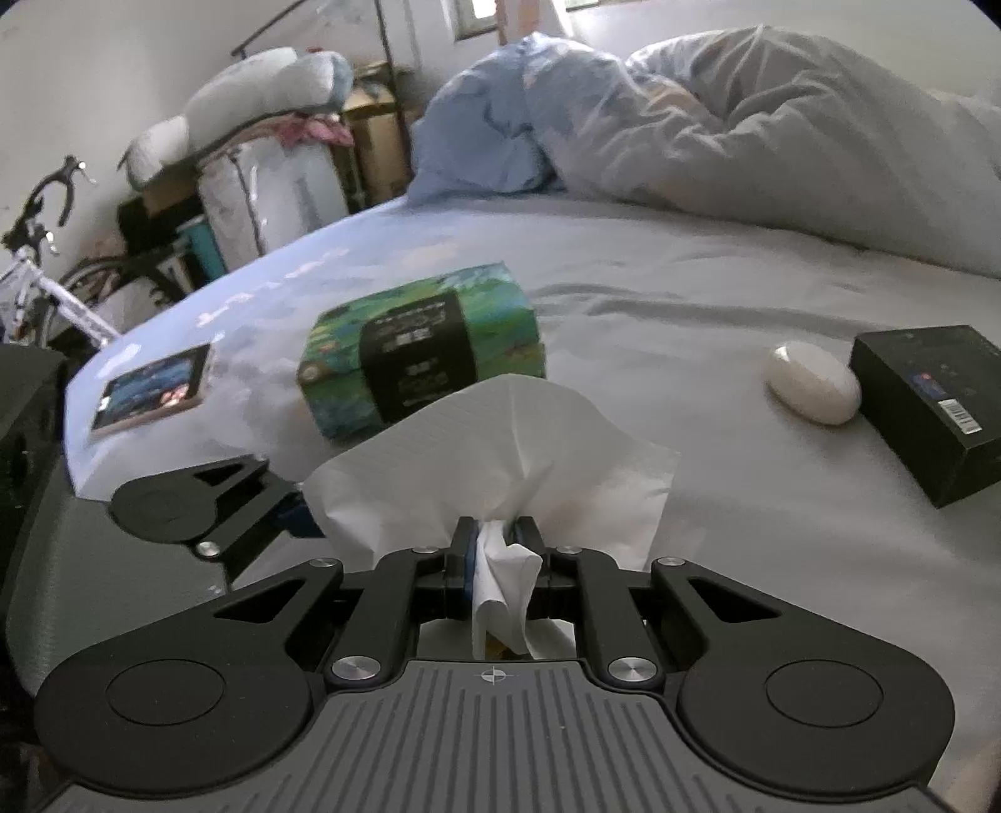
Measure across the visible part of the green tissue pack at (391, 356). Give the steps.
Actual size: about 12.7 cm
Opposite edges: (300, 387), (533, 310)
Size in the image = sqrt((533 - 300)^2 + (387 - 310)^2) = 245 px
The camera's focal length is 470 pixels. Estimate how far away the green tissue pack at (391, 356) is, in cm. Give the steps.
Distance = focal length * actual size / size in the image = 470 * 12.7 / 245 = 24.4 cm
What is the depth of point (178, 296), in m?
1.20
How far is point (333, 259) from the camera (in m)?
0.63
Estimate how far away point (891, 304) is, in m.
0.27
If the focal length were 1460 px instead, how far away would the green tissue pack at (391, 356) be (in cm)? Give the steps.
Distance = focal length * actual size / size in the image = 1460 * 12.7 / 245 = 75.7 cm
